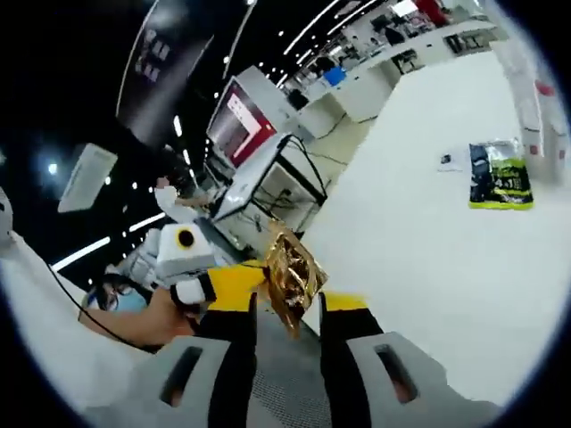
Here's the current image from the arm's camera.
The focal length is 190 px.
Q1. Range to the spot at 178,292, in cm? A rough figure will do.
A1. 15 cm

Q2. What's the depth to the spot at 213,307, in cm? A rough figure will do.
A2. 8 cm

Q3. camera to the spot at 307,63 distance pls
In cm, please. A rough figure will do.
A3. 433 cm

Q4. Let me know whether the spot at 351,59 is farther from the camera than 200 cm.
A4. yes

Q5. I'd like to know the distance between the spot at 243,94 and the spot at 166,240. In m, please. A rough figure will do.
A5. 0.47 m

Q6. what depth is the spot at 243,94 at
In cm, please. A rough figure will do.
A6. 48 cm

